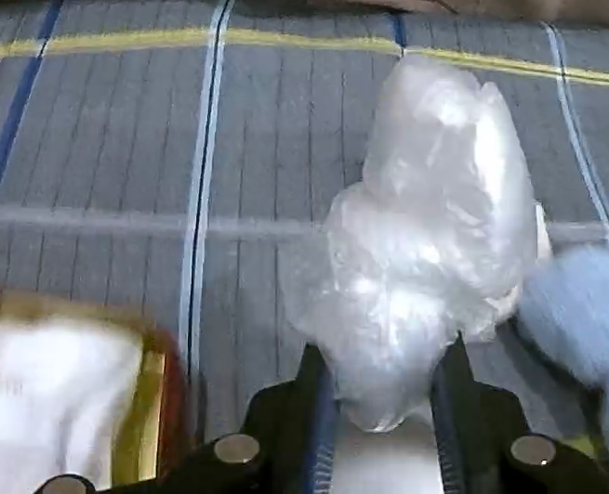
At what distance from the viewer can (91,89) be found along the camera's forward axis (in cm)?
28.1

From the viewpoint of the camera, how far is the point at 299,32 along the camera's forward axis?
0.996 feet

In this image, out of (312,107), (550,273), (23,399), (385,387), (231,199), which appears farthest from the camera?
(312,107)

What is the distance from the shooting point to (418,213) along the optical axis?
117mm

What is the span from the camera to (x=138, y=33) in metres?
0.29

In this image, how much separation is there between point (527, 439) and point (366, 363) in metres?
0.04

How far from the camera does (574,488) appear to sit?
2.61 inches

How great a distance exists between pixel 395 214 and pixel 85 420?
124 millimetres

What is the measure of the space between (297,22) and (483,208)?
23.1cm

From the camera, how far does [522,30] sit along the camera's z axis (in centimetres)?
32.2

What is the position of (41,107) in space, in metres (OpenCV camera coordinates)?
(-0.141, -0.070, 0.274)

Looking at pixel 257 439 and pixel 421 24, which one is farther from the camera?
pixel 421 24

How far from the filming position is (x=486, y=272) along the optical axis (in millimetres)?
112

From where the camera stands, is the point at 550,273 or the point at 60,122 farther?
the point at 60,122

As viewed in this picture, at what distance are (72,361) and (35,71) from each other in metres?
0.18

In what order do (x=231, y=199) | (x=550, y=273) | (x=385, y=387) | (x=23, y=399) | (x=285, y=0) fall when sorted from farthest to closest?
(x=285, y=0) > (x=231, y=199) > (x=550, y=273) > (x=23, y=399) > (x=385, y=387)

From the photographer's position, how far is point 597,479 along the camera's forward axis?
0.07 meters

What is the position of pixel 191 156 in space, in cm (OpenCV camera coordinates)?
(-5.5, -4.3, 27.0)

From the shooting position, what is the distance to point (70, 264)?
0.24m

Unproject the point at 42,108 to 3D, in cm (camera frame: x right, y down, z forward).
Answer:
(-14.1, -6.9, 27.4)

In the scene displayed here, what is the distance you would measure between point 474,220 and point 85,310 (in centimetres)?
13.1

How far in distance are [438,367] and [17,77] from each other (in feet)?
0.92

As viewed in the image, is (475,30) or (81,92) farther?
(475,30)
